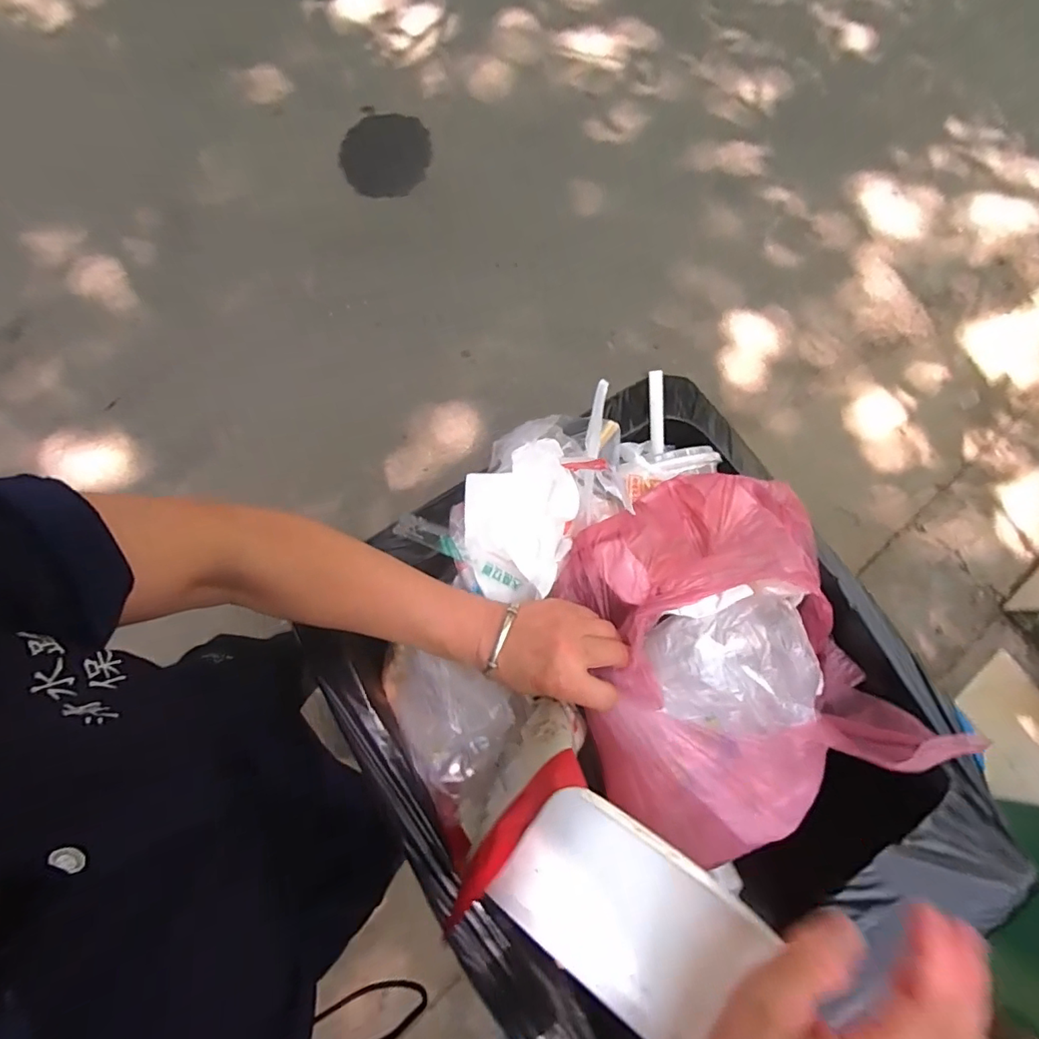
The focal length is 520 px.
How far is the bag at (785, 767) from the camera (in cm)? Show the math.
Edge pixels: (647, 493), (797, 829)
True size ≈ 30.8 cm
Apparent size = sqrt((797 - 647)^2 + (829 - 493)^2) = 368 px
Distance = focal length * true size / apparent size = 520 * 30.8 / 368 = 43.5 cm
